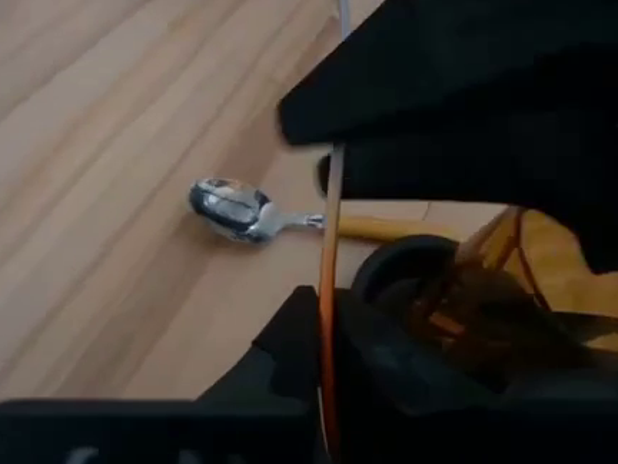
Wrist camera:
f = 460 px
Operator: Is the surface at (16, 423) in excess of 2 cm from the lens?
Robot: yes
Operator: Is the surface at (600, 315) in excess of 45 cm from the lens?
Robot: no
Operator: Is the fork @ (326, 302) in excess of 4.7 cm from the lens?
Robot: yes
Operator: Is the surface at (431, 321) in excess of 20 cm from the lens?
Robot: yes
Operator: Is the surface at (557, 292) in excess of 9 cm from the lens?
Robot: yes
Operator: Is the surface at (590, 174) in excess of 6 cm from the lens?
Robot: yes
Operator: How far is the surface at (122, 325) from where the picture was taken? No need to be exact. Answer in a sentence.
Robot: It's roughly 23 cm from the lens.
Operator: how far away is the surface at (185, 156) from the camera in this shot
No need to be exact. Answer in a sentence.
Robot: I'd say 29 cm.
